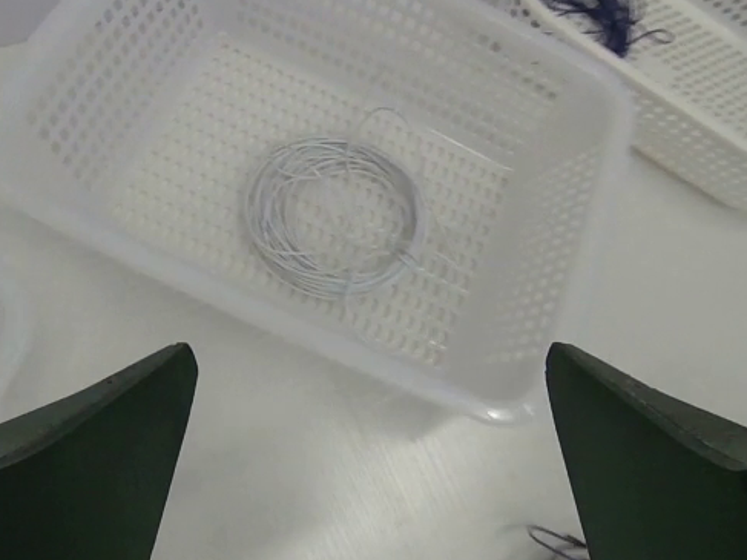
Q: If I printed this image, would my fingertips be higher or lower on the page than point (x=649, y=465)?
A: higher
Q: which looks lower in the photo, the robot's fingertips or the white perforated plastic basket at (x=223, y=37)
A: the robot's fingertips
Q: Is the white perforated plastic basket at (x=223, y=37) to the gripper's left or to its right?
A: left
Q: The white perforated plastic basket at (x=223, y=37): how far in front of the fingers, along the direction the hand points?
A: 376 millimeters
